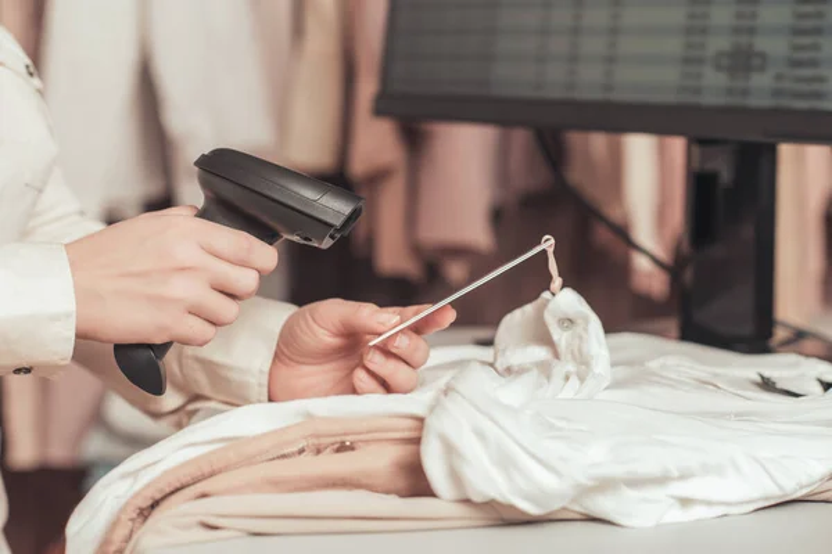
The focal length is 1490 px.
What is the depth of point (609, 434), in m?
0.787
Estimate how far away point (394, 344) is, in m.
0.911
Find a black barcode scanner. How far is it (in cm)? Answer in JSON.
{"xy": [255, 215], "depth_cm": 86.0}
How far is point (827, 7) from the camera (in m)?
1.002
